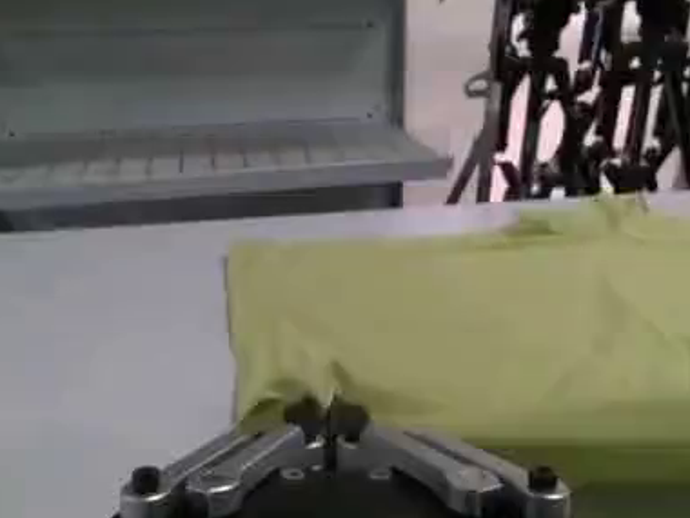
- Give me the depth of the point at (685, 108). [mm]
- It's roughly 1408 millimetres from the lens.
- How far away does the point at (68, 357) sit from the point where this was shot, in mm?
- Somewhere near 368 millimetres.
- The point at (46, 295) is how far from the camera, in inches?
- The depth is 17.5 inches.
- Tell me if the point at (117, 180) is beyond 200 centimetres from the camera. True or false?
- false
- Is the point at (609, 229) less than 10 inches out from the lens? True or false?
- false
